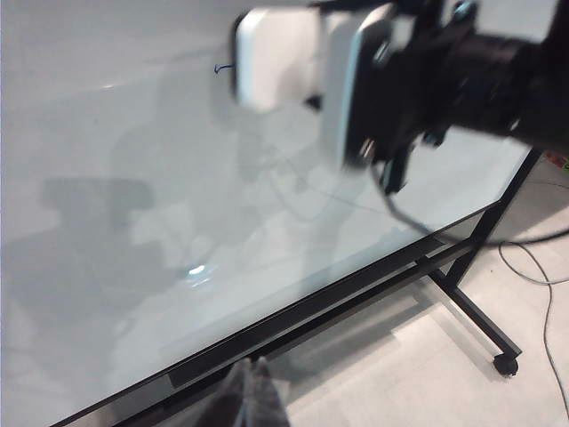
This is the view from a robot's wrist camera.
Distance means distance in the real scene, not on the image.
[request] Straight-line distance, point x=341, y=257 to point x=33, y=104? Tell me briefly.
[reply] Close to 53.2 cm.
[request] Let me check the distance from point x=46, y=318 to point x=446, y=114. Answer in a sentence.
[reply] They're about 42.0 cm apart.
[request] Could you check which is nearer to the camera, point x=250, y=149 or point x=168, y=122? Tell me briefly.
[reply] Point x=168, y=122.
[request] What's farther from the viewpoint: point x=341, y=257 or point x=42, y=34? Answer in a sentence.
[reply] I'd go with point x=341, y=257.
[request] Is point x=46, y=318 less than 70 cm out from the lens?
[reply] yes
